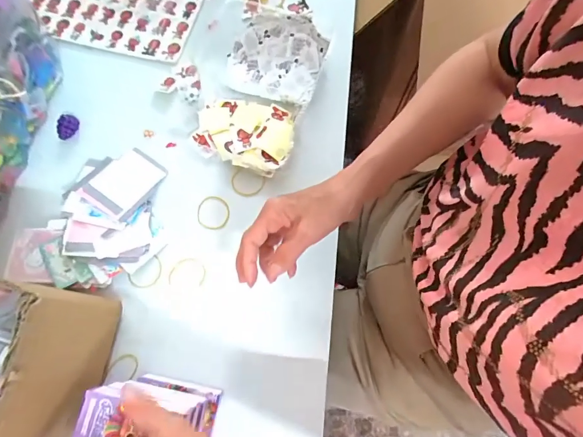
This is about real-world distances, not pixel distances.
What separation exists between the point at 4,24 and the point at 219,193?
307 millimetres

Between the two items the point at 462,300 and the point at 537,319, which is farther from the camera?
the point at 462,300

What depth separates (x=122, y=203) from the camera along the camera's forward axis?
449 millimetres

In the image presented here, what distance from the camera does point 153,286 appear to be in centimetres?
43.7

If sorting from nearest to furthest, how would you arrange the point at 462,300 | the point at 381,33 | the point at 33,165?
the point at 462,300 → the point at 33,165 → the point at 381,33

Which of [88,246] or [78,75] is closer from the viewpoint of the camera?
[88,246]

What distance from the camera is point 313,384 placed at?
0.404m

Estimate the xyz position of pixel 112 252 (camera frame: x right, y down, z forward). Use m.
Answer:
(-0.210, 0.040, 0.426)

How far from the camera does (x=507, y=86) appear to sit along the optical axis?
358 millimetres

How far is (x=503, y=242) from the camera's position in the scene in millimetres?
279

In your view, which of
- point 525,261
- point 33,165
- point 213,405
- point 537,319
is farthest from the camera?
point 33,165

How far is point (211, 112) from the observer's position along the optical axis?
494 mm

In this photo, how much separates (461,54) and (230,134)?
0.284m

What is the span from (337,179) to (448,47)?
0.419m

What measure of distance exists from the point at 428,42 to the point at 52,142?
0.584 m

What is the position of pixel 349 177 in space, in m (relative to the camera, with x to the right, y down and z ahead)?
(0.055, -0.039, 0.344)

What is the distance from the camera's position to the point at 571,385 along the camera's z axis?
0.645 feet

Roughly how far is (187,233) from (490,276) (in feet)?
1.095

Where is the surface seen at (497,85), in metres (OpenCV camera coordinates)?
(0.204, -0.131, 0.360)

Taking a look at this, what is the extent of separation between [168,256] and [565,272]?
389mm

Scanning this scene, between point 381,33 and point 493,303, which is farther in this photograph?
point 381,33

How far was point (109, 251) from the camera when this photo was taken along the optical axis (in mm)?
426

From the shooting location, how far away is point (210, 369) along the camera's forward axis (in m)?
0.409
